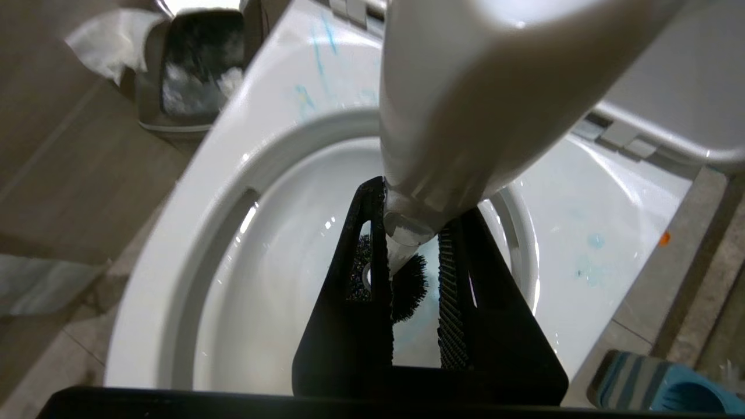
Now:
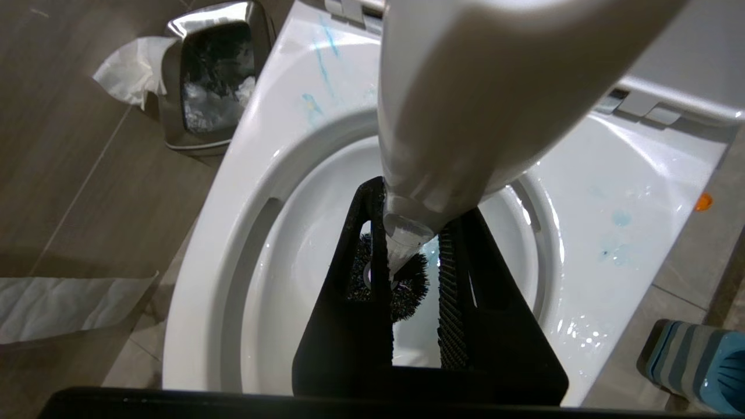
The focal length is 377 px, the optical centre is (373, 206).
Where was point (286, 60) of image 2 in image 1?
[282, 50]
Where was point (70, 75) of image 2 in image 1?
[40, 36]
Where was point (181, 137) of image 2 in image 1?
[155, 118]
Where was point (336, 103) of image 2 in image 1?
[329, 99]
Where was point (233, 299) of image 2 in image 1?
[196, 290]
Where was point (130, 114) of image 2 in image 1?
[101, 87]
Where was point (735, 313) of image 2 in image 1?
[678, 348]
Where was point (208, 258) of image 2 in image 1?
[174, 243]
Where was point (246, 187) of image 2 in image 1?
[225, 173]
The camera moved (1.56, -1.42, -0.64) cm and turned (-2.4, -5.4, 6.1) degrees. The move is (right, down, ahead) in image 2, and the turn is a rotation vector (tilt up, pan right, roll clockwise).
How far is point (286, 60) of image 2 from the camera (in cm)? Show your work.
Same point in image 1: (282, 50)
Lens distortion: small
With the camera's turn undone = (282, 50) rotated by (2.4, 5.4, -6.1) degrees = (301, 43)
Disparity in y = 43 - 60 = -17 px
Pixels from centre = 43 - 206 = -163 px
Depth = (focal length × move down - pixels from centre × move ahead) / disparity = (377 × (-1.42) - (-163) × (-0.64)) / (-17) = (-535.34 - 104.32) / (-17) = -639.66 / (-17) = 37.6 cm
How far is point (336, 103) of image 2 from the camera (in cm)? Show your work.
Same point in image 1: (329, 99)
Lens distortion: small
With the camera's turn undone = (329, 99) rotated by (2.4, 5.4, -6.1) degrees = (352, 86)
Disparity in y = 86 - 103 = -17 px
Pixels from centre = 86 - 206 = -120 px
Depth = (focal length × move down - pixels from centre × move ahead) / disparity = (377 × (-1.42) - (-120) × (-0.64)) / (-17) = (-535.34 - 76.8) / (-17) = -612.14 / (-17) = 36.0 cm
